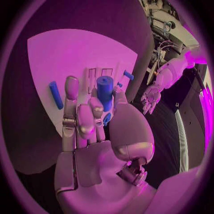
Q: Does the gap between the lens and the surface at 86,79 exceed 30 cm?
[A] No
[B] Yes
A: A
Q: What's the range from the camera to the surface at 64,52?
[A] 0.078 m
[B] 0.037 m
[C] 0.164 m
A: A
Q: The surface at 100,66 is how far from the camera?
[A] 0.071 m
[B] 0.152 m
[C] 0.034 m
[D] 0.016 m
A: B
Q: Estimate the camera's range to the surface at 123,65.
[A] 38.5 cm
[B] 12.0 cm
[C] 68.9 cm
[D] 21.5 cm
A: D
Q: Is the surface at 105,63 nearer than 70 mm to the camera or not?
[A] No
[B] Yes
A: A
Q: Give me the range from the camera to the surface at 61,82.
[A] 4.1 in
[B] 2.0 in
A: A
